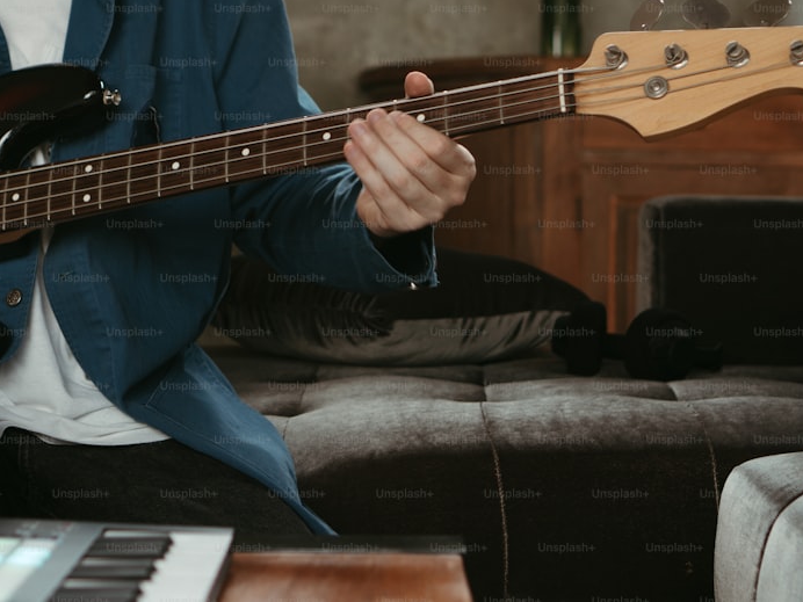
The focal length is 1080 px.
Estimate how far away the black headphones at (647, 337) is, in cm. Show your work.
Opposite edges: (550, 336), (721, 348)
True size ≈ 28.9 cm
Apparent size = sqrt((721 - 550)^2 + (348 - 336)^2) = 171 px
Depth = focal length * true size / apparent size = 1080 * 28.9 / 171 = 182.5 cm
